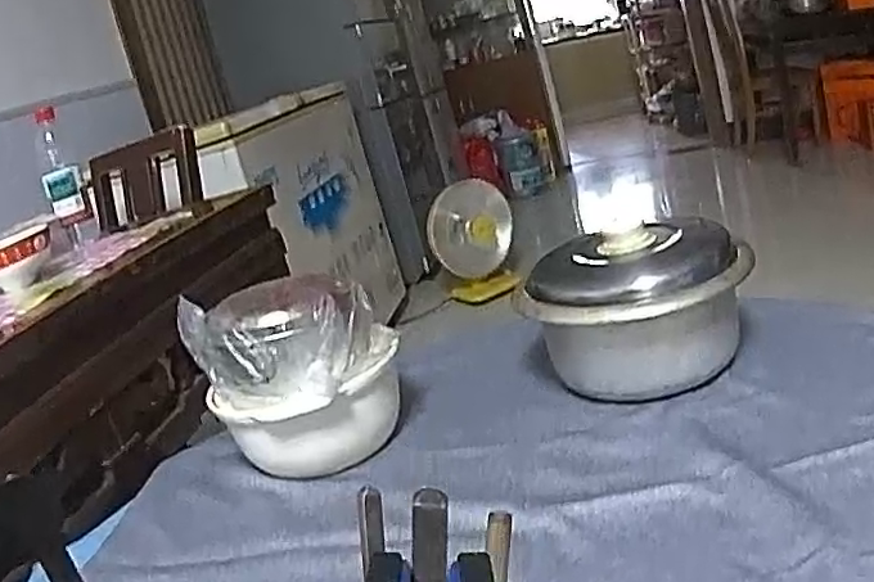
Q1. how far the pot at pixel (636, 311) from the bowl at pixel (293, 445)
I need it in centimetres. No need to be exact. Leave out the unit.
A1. 31

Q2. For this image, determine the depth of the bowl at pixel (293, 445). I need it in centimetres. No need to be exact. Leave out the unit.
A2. 67

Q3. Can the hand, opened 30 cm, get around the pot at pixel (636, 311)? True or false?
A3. True

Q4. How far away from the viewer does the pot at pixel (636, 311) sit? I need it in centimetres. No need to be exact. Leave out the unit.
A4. 61

